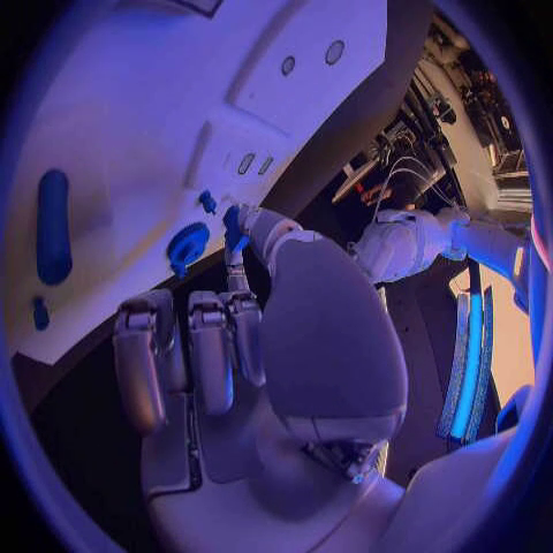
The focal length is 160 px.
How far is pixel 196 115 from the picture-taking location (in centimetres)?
7.1

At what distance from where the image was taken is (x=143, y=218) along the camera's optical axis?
9.9 cm

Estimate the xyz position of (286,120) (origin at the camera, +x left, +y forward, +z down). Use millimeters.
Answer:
(-14, 125, -124)

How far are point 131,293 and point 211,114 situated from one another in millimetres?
204

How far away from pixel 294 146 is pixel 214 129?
13.1 centimetres

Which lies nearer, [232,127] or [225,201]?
[232,127]

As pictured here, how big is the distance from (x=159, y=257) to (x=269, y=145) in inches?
6.54

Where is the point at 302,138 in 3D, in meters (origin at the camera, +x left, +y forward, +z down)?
(-0.041, 0.177, -0.148)

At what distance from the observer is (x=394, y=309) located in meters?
1.986

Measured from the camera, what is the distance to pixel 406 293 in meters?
1.952

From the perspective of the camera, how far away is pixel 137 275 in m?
0.150

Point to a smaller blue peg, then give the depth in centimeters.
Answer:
(207, 202), 14.7 centimeters

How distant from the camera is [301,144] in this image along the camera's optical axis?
0.188 m

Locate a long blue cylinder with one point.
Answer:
(54, 225)

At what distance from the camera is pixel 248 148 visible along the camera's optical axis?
0.129m

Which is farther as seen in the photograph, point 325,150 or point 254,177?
point 325,150

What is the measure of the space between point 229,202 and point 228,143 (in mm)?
93

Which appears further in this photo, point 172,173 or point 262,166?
point 262,166

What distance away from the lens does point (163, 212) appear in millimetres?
116
